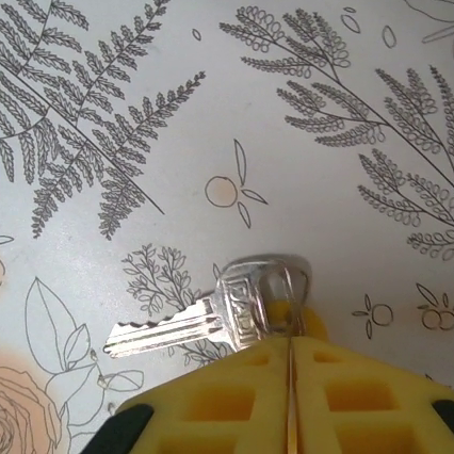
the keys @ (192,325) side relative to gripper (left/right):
left
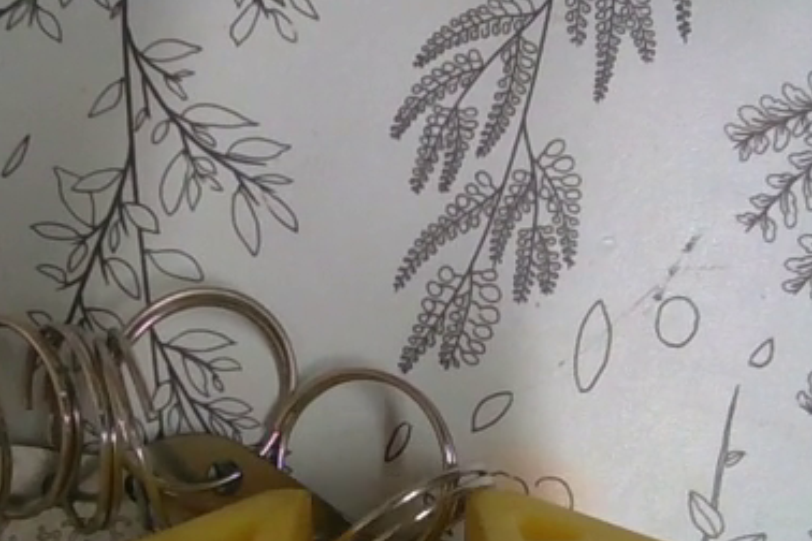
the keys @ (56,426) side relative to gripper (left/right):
left
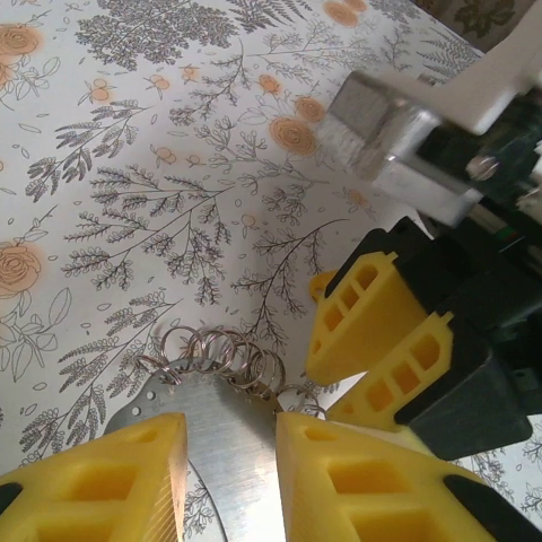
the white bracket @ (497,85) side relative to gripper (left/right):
right
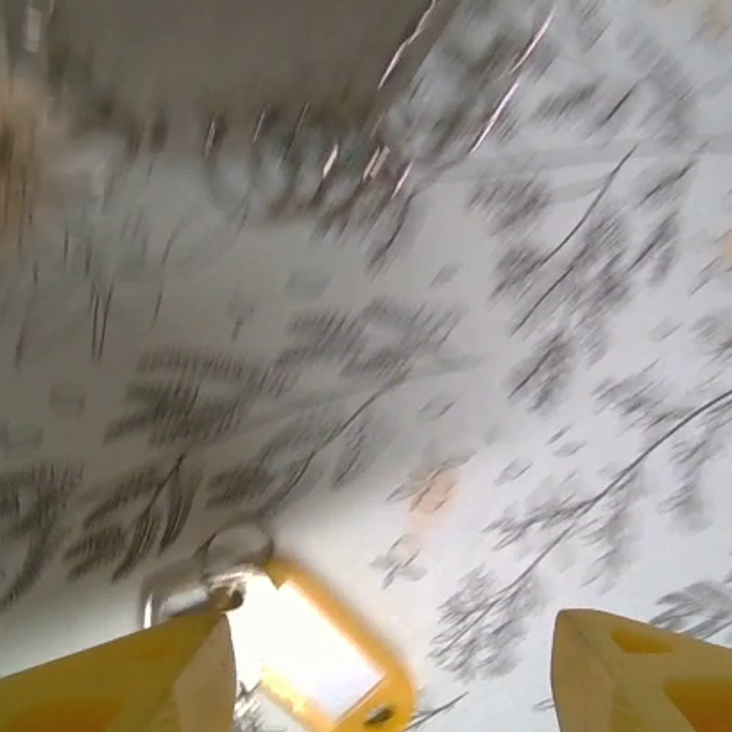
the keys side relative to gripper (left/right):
left
